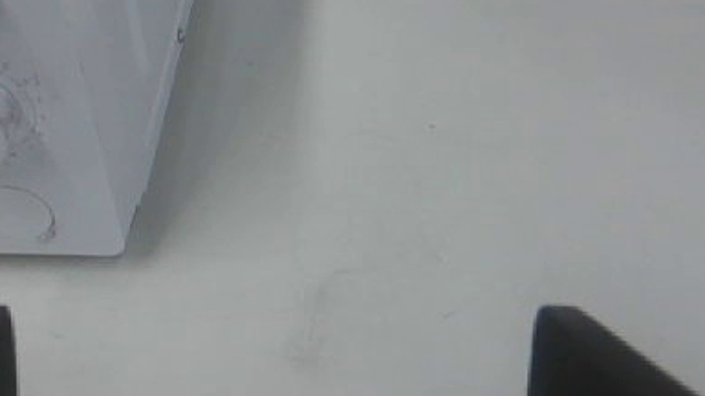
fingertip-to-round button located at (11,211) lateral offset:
112 mm to the left.
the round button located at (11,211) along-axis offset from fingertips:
269 mm.
